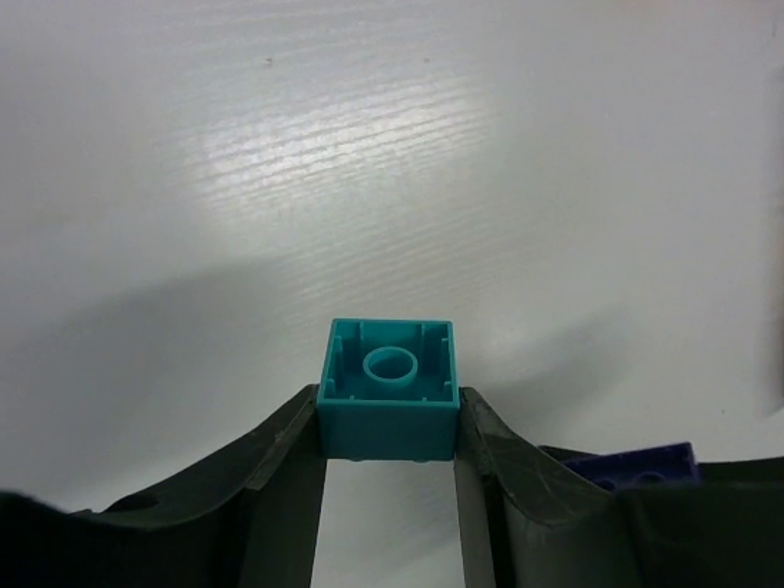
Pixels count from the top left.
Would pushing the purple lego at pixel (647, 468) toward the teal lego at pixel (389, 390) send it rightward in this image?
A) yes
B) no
B)
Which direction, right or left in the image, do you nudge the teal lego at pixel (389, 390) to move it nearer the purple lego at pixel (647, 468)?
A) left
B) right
B)
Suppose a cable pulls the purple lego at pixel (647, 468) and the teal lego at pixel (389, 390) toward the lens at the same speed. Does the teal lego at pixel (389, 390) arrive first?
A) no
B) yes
B)
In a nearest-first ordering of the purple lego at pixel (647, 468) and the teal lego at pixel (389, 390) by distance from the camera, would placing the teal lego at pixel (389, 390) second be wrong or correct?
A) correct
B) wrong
B)
